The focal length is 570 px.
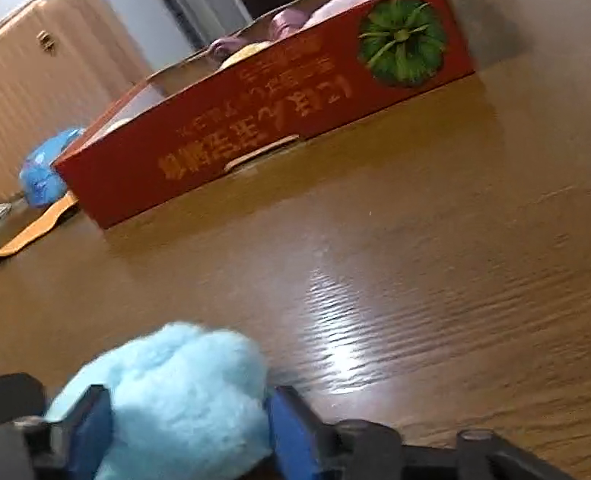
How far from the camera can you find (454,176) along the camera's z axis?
0.255 metres

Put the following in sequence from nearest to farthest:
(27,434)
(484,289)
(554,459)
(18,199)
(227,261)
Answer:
1. (27,434)
2. (554,459)
3. (484,289)
4. (227,261)
5. (18,199)

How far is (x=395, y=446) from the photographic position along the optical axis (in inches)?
3.66

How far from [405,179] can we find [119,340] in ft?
0.549

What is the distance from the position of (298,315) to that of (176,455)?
0.105 m

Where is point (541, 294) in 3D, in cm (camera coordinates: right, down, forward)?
(8.0, 1.6, 17.0)

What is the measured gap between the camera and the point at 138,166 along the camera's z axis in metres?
0.417

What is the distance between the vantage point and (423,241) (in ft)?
0.740

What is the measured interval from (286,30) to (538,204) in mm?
365

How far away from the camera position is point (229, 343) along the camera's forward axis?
14.8cm

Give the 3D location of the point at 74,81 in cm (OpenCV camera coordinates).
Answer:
(-28.4, -21.4, 68.7)

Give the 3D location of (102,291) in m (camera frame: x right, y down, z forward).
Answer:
(-0.124, 0.033, 0.348)

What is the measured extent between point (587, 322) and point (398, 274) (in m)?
0.082

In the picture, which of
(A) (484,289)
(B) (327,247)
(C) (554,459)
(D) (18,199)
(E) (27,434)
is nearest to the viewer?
(E) (27,434)

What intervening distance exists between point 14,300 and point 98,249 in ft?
0.295

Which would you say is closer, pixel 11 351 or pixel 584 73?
pixel 584 73

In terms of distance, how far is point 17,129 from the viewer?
733 millimetres

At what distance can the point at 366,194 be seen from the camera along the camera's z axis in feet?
0.927

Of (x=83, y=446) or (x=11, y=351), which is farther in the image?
(x=11, y=351)

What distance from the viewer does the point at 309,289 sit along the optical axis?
0.781 ft

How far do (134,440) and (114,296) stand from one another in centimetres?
21.7

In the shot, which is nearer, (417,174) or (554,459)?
(554,459)

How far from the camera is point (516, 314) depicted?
169 mm
